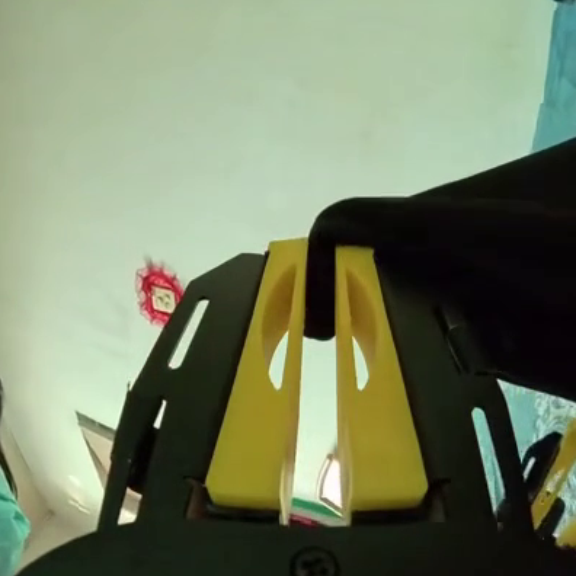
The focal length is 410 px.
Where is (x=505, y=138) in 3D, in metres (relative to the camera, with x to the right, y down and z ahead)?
(0.462, -0.311, 0.748)

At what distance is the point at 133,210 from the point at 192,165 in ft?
0.839

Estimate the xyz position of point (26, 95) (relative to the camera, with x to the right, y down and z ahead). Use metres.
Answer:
(-0.818, -0.574, 1.019)

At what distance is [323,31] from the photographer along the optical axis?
0.751 meters

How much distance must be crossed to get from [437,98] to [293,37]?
1.111ft

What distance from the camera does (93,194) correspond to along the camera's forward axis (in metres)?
1.129

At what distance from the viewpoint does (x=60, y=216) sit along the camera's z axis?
3.969 ft

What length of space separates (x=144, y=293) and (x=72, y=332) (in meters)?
0.487

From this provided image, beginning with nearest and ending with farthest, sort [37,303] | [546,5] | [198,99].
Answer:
[546,5] < [198,99] < [37,303]

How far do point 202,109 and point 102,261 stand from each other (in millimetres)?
628

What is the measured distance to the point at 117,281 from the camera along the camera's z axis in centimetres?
127.8

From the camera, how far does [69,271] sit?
52.07 inches

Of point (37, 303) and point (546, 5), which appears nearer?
point (546, 5)

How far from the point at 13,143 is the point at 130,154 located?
501 millimetres

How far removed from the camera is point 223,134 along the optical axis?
0.930m

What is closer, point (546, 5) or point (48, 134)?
point (546, 5)

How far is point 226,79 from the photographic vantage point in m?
0.860

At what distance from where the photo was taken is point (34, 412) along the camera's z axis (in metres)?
1.954

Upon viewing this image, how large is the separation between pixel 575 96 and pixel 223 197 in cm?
81.8

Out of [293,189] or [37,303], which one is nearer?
[293,189]

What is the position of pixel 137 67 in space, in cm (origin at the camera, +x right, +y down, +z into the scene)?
(-39.1, -55.1, 89.9)

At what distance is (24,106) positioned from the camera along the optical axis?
1.042m

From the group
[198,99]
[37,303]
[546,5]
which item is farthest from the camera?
[37,303]
